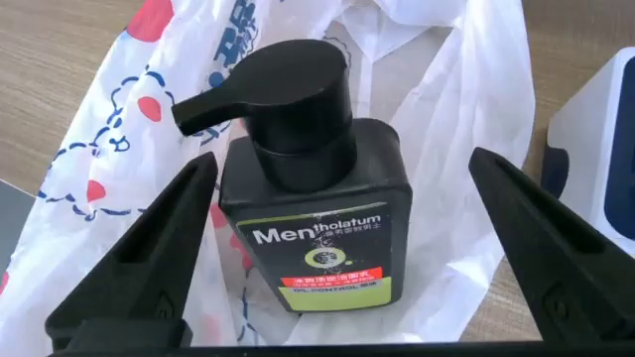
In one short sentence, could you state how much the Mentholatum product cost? The photo does not show what the product cost.
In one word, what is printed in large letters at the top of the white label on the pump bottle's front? Mentholatum, although the label's upper part is black rather than white.
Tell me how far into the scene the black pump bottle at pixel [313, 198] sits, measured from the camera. about 10.9 cm
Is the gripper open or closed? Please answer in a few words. The gripper is open.
